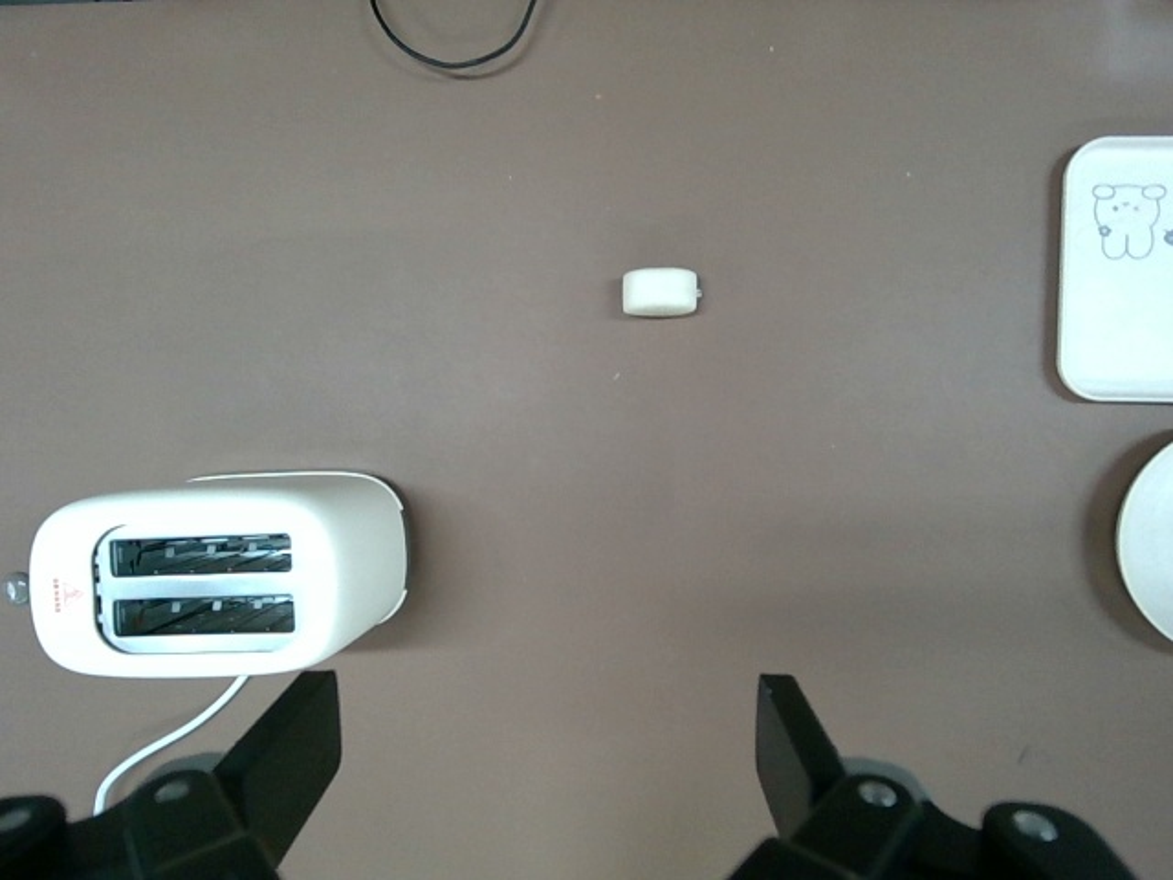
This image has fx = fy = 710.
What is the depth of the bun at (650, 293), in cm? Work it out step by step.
Physical size ≈ 6.5 cm
Opposite edges: (622, 293), (701, 293)
Apparent size = 701 − 622 = 79 px
Depth = focal length × physical size ÷ apparent size = 710 × 6.5 ÷ 79 = 58.4 cm
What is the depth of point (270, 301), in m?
0.634
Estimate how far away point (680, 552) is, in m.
0.621
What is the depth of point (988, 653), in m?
0.611
